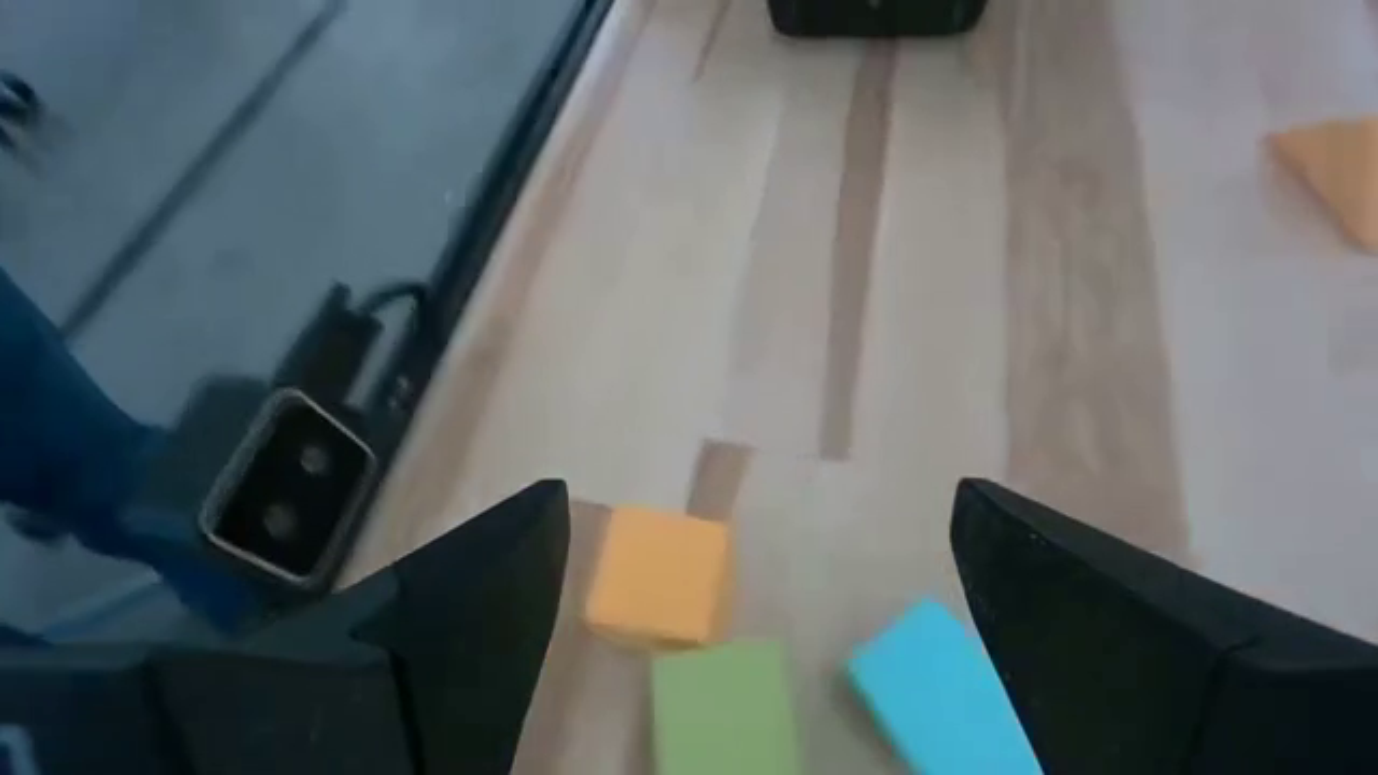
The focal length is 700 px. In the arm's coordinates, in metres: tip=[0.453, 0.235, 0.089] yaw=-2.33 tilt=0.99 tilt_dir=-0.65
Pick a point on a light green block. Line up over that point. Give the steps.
Light green block: at (720, 687)
Spot straight below the gripper: (796, 661)
Gap right in the picture ≈ -0.015 m
Gap up in the picture ≈ -0.013 m
Picture right, in the arm's axes = (cos(yaw), sin(yaw)) = (cos(-2.33), sin(-2.33)) = (-0.688, -0.725)
Picture up, in the arm's axes = (-sin(yaw), cos(yaw)) = (0.725, -0.688)
Move = gap right * picture right + gap up * picture up = -0.015 * (-0.688, -0.725) + (-0.013) * (0.725, -0.688) = (0.001, 0.020) m
New position = tip + move = (0.453, 0.235) + (0.001, 0.020) = (0.454, 0.255) m
Distance to move = sqrt(0.001^2 + 0.020^2) = 0.02002 m
Lined up to begin with (within 0.02 m)? 0.02002 >= 0.02, so no
